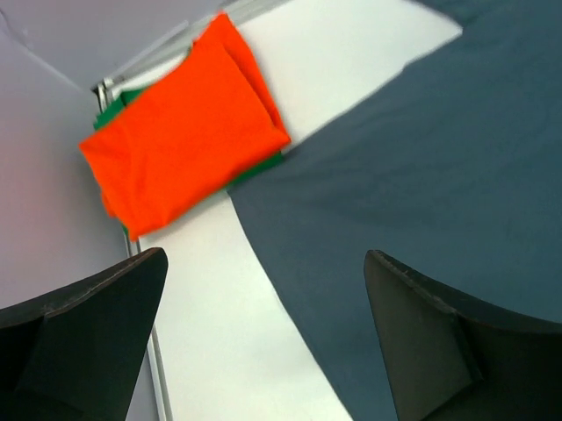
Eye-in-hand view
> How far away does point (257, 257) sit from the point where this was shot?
443 mm.
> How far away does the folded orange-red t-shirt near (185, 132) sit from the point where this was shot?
437 mm.
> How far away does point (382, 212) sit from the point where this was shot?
407 mm.
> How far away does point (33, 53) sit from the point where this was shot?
514 mm.
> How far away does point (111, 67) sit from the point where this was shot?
584 mm.
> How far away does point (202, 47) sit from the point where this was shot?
462 mm.
